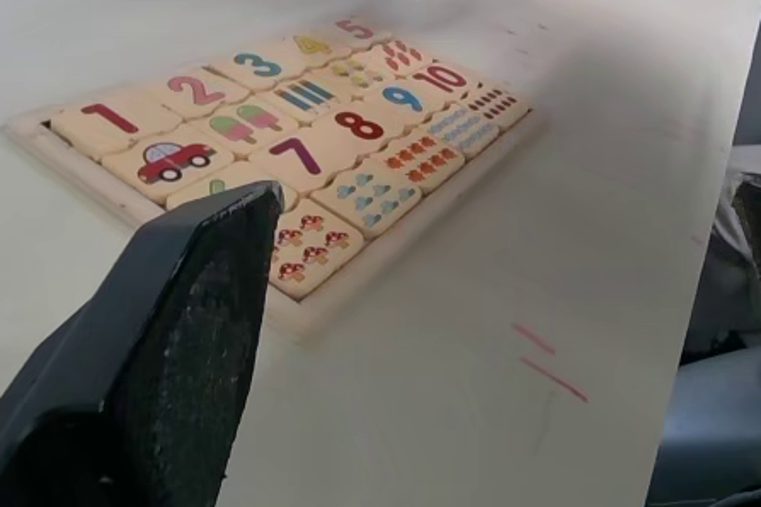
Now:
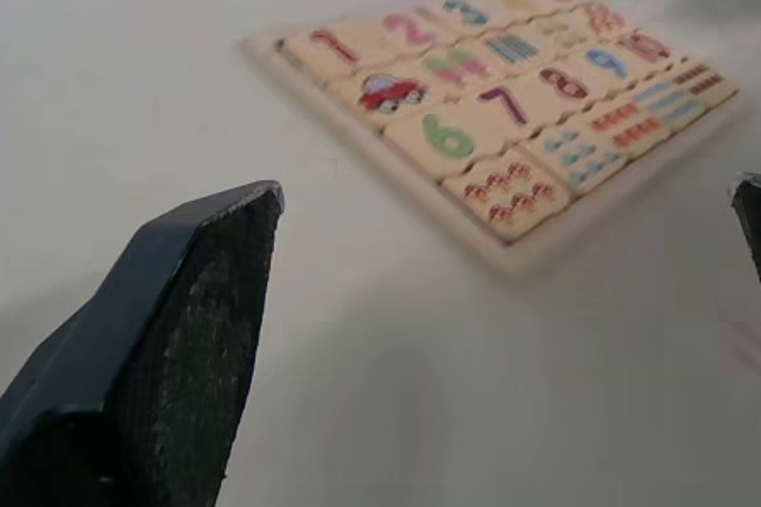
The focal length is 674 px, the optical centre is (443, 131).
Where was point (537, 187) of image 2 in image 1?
[329, 237]
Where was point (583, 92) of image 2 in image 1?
[378, 132]
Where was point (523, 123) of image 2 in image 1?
[316, 172]
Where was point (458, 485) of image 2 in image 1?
out of view
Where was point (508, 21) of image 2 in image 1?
[302, 68]
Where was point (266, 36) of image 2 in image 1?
[31, 116]
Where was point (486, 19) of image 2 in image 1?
[279, 69]
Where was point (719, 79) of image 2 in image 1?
[513, 100]
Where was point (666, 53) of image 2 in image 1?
[462, 81]
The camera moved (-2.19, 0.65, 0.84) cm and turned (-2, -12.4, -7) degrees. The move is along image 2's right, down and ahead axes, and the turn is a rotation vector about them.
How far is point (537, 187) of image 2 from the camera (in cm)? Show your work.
Same point in image 1: (329, 237)
Lens distortion: small
With the camera's turn undone = (329, 237) rotated by (2, 12.4, 7) degrees = (465, 206)
Disparity in x = 465 − 537 = -72 px
Pixels from centre = 465 − 443 = 22 px
Depth = (focal length × move right − pixels from centre × move ahead) ÷ disparity = (674 × (-2.19) − 22 × 0.84) ÷ (-72) = (-1476.06 − 18.48) ÷ (-72) = -1494.54 ÷ (-72) = 20.8 cm
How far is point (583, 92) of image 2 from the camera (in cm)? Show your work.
Same point in image 1: (378, 132)
Lens distortion: small
With the camera's turn undone = (378, 132) rotated by (2, 12.4, 7) degrees = (526, 109)
Disparity in x = 526 − 583 = -57 px
Pixels from centre = 526 − 443 = 83 px
Depth = (focal length × move right − pixels from centre × move ahead) ÷ disparity = (674 × (-2.19) − 83 × 0.84) ÷ (-57) = (-1476.06 − 69.72) ÷ (-57) = -1545.78 ÷ (-57) = 27.1 cm
